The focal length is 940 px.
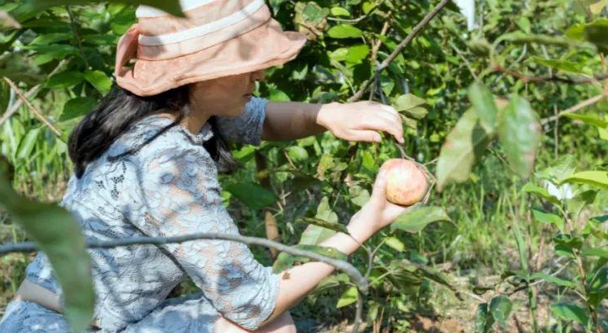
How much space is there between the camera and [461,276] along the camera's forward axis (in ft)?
9.90

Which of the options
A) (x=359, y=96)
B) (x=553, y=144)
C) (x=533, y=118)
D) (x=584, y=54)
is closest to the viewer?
(x=533, y=118)

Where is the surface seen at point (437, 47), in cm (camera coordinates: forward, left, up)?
(266, -38, 33)

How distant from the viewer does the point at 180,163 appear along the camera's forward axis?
1851 mm

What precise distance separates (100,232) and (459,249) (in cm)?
154

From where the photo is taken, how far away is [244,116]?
2257mm

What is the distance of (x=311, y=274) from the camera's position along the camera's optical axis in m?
1.91

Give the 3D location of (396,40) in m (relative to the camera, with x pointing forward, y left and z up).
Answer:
(2.56, -0.25, 0.34)

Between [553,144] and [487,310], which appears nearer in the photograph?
[487,310]

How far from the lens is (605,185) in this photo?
1501mm

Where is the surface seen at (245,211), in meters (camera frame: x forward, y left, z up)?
(3.55, 0.22, -0.17)

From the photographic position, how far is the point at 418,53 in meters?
2.60

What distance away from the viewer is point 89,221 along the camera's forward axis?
6.18 ft

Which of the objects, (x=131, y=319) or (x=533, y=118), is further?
(x=131, y=319)

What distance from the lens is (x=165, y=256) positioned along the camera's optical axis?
1.96m

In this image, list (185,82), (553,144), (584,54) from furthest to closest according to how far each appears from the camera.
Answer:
(553,144) > (584,54) > (185,82)

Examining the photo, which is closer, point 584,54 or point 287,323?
point 287,323

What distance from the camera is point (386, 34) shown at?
248cm

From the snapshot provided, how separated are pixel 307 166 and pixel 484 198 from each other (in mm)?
1298

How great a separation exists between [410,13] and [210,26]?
89 centimetres

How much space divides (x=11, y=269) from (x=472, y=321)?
149cm

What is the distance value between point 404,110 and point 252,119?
46cm

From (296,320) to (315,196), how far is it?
0.38 metres
